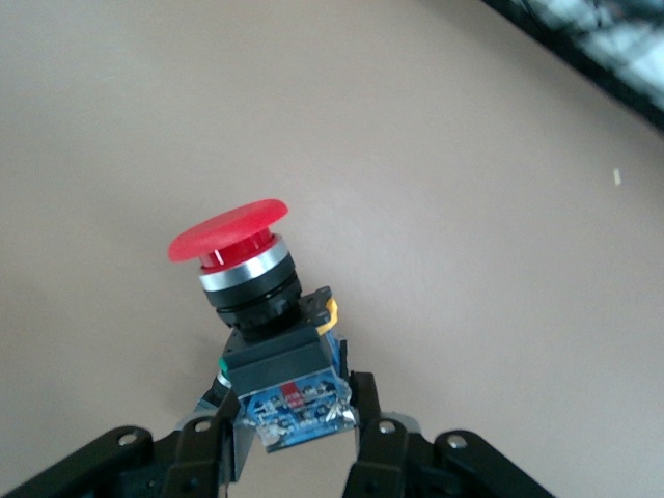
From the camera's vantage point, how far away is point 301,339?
118 millimetres

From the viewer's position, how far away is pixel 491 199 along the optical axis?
373mm

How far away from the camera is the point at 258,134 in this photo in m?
0.373

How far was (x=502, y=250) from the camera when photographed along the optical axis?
37.2cm

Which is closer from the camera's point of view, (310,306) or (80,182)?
(310,306)

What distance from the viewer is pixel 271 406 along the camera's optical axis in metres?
0.125

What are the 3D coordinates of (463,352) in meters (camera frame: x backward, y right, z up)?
(-0.371, 0.119, -0.094)

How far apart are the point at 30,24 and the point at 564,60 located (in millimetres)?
502

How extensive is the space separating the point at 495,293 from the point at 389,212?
0.406 feet

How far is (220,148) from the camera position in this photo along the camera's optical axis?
1.222ft

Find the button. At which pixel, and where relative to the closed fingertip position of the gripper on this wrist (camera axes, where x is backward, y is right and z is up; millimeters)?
(233, 244), offset (46, -19, 62)

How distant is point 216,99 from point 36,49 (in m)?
0.174

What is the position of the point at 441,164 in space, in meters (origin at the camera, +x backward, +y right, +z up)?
(-0.373, 0.099, 0.080)

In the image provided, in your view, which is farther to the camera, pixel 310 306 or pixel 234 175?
pixel 234 175

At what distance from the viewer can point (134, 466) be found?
0.339 feet

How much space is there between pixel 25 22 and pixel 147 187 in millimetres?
192

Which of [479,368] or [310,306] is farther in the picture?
[479,368]

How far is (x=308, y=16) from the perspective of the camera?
1.229ft
